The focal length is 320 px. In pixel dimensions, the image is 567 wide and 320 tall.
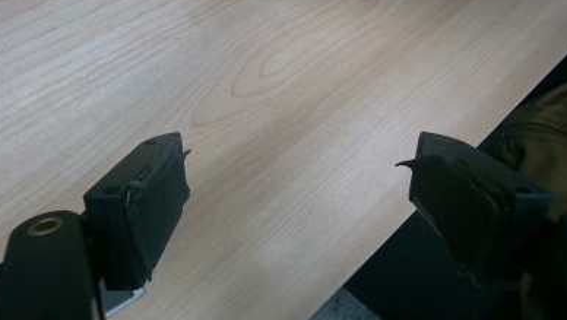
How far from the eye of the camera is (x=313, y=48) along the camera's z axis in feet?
0.676

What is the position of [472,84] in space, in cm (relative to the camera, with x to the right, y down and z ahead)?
(13.9, -5.6, 23.4)

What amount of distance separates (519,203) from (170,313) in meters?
0.167

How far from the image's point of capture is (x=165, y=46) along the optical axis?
0.184 meters

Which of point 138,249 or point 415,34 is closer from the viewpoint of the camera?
point 138,249

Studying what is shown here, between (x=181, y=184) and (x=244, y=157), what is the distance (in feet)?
0.279

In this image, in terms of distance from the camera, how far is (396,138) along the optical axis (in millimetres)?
214

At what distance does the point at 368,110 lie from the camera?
0.693ft

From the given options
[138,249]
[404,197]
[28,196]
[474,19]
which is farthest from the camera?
[474,19]

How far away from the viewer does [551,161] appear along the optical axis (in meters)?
0.291

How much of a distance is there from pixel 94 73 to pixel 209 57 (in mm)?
64

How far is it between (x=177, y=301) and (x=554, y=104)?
40.1 centimetres

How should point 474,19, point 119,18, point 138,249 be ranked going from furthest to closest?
1. point 474,19
2. point 119,18
3. point 138,249

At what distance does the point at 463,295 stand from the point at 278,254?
0.243 m

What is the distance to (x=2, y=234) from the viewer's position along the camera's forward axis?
154 millimetres

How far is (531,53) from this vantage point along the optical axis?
25.2cm

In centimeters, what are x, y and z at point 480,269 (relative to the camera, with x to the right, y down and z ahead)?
(4.7, 2.6, 7.7)

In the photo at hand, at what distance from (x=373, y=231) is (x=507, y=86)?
0.157 m

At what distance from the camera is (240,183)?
7.30 inches

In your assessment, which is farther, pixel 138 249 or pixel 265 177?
pixel 265 177

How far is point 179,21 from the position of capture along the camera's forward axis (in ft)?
0.614

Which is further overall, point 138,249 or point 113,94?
point 113,94

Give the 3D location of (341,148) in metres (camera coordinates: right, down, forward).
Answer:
(0.037, -0.008, 0.204)
